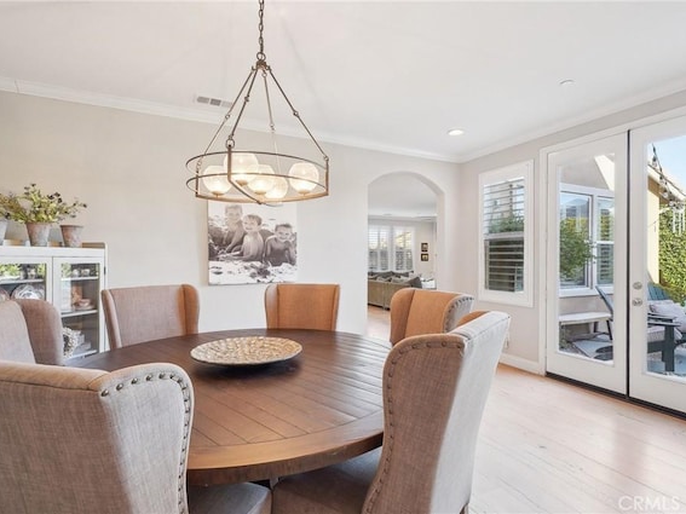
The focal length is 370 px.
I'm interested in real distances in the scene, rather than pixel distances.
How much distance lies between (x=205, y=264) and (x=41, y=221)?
1.23m

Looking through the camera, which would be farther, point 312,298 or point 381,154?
point 381,154

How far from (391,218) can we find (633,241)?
8.94m

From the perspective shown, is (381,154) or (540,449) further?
(381,154)

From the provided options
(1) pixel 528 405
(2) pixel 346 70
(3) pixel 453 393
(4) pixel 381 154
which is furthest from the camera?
(4) pixel 381 154

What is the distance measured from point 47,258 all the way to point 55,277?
142mm

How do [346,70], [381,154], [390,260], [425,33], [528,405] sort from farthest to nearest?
[390,260]
[381,154]
[528,405]
[346,70]
[425,33]

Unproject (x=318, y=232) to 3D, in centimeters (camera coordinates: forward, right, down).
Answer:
(396, -26, -26)

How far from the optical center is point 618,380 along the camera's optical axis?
126 inches

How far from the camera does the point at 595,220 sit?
11.4ft

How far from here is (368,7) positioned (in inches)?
77.2

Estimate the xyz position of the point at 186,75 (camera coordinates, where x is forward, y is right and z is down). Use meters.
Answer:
(2.70, -1.14, -1.33)

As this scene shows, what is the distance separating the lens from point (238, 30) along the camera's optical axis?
7.11 ft

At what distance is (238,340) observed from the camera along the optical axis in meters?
1.97

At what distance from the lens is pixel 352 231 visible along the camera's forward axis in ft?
13.6

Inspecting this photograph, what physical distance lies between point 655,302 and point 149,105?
4542 mm

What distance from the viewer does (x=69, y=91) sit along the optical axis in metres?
2.90

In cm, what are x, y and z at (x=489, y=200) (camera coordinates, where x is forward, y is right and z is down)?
(451, 180, -70)

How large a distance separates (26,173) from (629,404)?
518 cm

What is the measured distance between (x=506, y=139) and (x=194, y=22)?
3389mm

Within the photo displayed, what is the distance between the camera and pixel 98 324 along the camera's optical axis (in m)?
2.77

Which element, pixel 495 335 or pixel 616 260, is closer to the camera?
pixel 495 335

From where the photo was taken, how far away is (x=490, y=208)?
4.50 m
